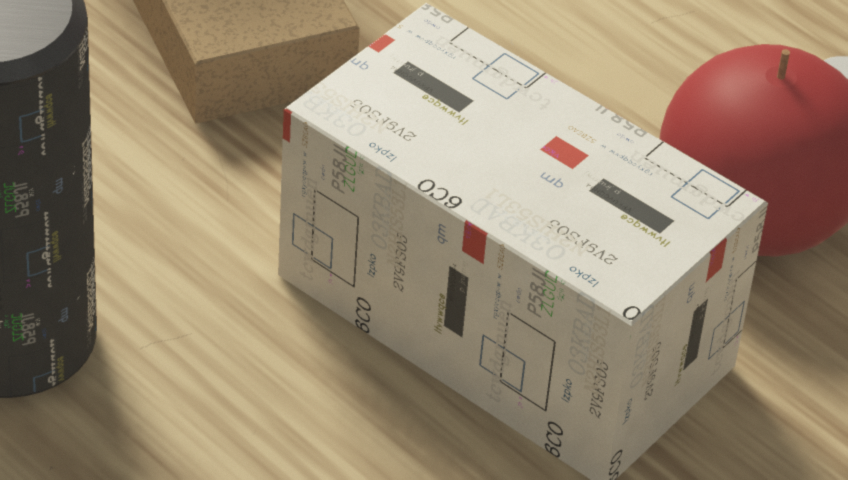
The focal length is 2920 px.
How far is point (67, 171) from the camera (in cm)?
81.5
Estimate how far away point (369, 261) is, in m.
0.877
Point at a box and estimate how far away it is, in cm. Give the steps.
Pixel: (516, 240)
Edges: (303, 95), (727, 372)
Span in pixels = √((727 − 303)² + (372 − 95)²) = 506 px
True span ≈ 15.5 cm
Depth = focal length × true span ÷ span in pixels = 2920 × 15.5 ÷ 506 = 89.4 cm
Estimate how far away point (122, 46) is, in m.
0.985
